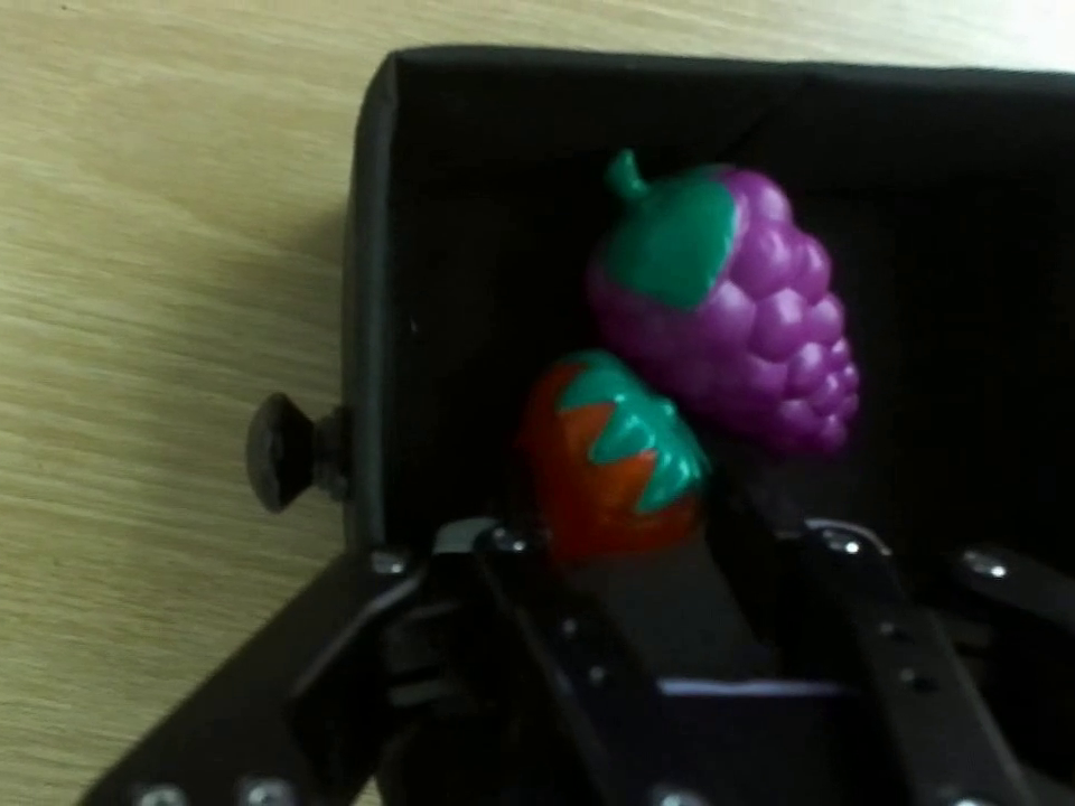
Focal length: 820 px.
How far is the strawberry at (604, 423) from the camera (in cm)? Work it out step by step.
Physical size ≈ 4.3 cm
Endpoints: (584, 351), (640, 551)
Size in the image = √((640 − 584)² + (551 − 351)²) = 208 px
Distance = focal length × physical size ÷ size in the image = 820 × 4.3 ÷ 208 = 17.0 cm
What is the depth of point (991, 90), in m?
0.152
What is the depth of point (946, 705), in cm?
8.5
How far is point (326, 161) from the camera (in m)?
0.203
